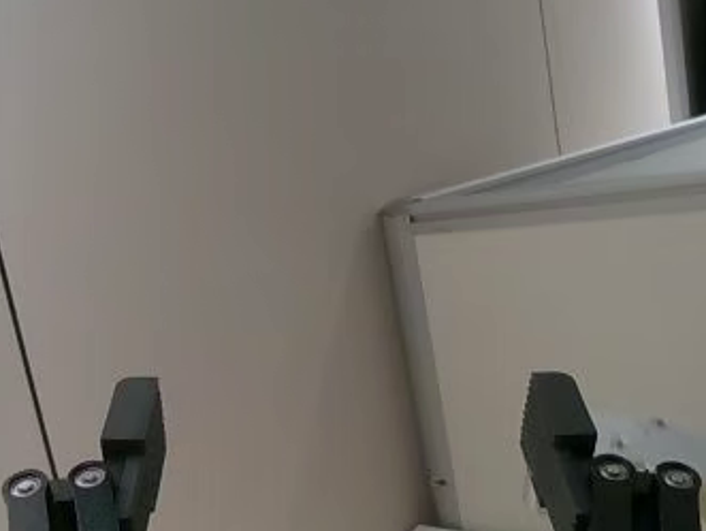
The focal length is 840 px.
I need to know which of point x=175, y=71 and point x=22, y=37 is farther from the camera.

Point x=175, y=71.

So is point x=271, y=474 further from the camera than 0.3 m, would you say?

Yes.

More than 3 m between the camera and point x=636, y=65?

No.

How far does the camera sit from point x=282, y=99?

Around 0.698 m.

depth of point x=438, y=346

Around 0.833 m.

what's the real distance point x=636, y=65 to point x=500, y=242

Around 0.769 m.

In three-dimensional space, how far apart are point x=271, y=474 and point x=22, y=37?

Around 0.392 m.

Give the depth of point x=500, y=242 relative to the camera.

Around 0.758 m.

